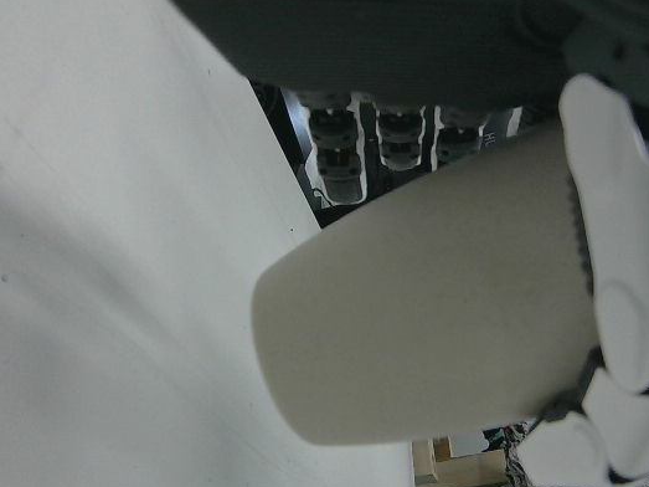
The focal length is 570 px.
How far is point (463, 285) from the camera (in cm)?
11.1
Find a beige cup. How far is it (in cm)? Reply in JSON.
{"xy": [436, 303], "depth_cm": 11.3}
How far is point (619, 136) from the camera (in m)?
0.073
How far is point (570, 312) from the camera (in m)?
0.104
